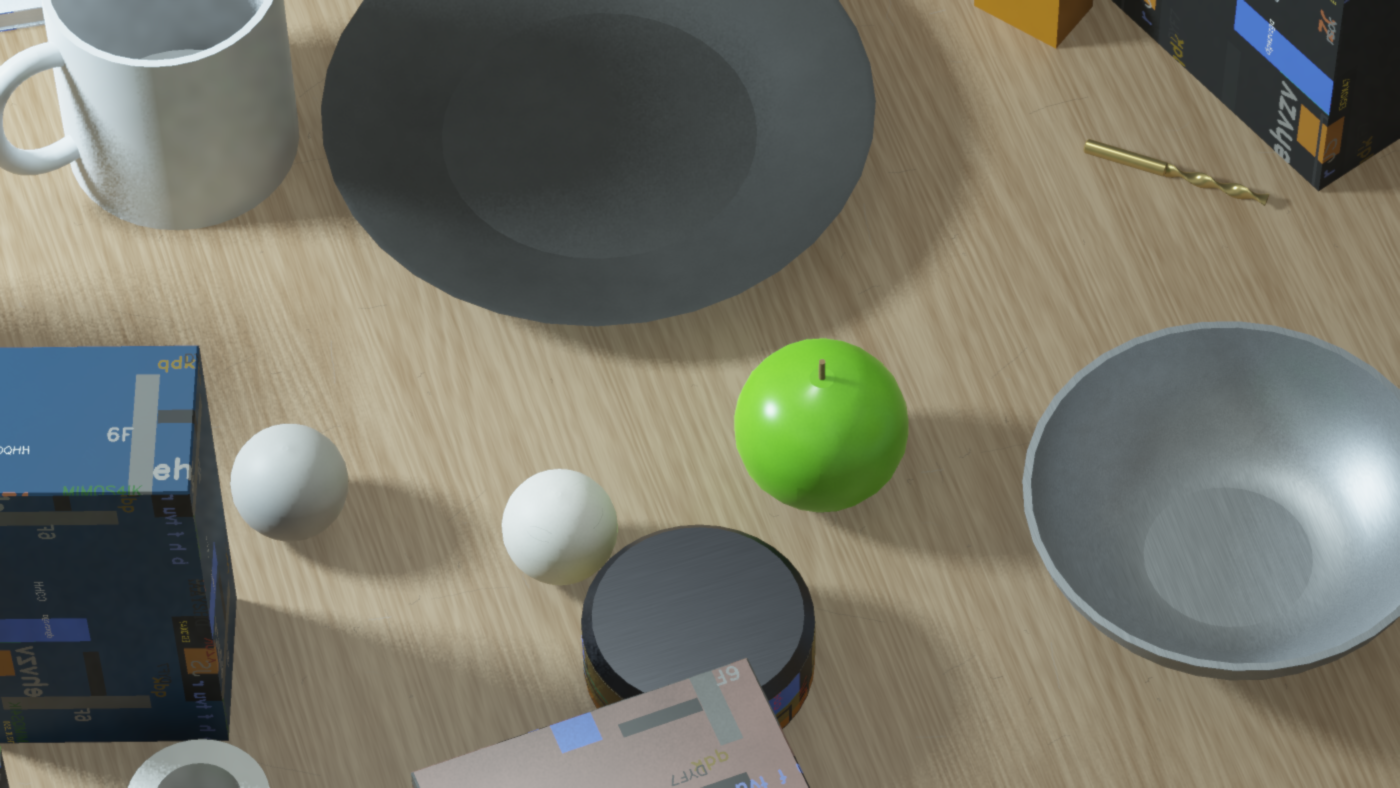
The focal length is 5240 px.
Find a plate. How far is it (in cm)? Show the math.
Pixel: (597, 146)
Edge pixels: (328, 163), (864, 163)
Size in the image = 864 - 328 = 536 px
Physical size ≈ 20.9 cm
Distance from the camera = focal length * physical size / size in the image = 5240 * 20.9 / 536 = 204.3 cm
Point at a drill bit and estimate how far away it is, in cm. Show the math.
Pixel: (1168, 170)
Edge pixels: (1084, 145), (1267, 200)
Size in the image = sqrt((1267 - 1084)^2 + (200 - 145)^2) = 191 px
Physical size ≈ 7.5 cm
Distance from the camera = focal length * physical size / size in the image = 5240 * 7.5 / 191 = 205.8 cm
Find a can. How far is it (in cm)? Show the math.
Pixel: (698, 616)
Edge pixels: (582, 609), (814, 634)
Size in the image = sqrt((814 - 582)^2 + (634 - 609)^2) = 233 px
Physical size ≈ 8.5 cm
Distance from the camera = focal length * physical size / size in the image = 5240 * 8.5 / 233 = 191.2 cm
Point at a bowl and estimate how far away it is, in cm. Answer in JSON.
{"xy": [1223, 499], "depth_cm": 196.1}
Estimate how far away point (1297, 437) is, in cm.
196.5
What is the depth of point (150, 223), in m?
2.05
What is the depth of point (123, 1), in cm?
206.3
